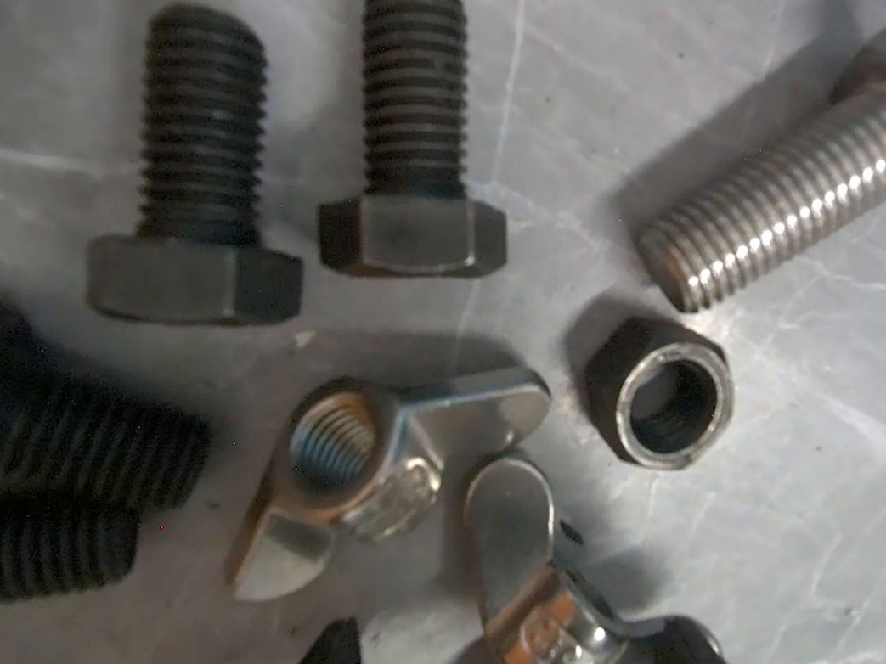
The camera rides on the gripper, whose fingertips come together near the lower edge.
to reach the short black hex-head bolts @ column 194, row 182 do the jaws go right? no
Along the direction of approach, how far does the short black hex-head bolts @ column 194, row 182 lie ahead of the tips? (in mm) Along the tool axis, the short black hex-head bolts @ column 194, row 182 sits beyond the tool tip by 5 mm.
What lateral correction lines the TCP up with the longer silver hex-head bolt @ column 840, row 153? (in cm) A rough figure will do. In the left-right direction, the longer silver hex-head bolt @ column 840, row 153 is displaced from the claw by 5 cm to the right.
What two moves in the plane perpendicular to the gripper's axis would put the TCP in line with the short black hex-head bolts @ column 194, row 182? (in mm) To center the short black hex-head bolts @ column 194, row 182 on the tool axis, the gripper moves 36 mm to the left and 72 mm up.
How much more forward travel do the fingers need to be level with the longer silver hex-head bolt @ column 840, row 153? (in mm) The approach-axis offset between the TCP and the longer silver hex-head bolt @ column 840, row 153 is 20 mm.
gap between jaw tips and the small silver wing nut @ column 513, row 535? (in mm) From the end effector fingertips to the small silver wing nut @ column 513, row 535 it is 19 mm.
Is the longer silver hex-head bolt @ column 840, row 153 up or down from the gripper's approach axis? For pointing at the longer silver hex-head bolt @ column 840, row 153, the required vertical shift in the tool frame is up.
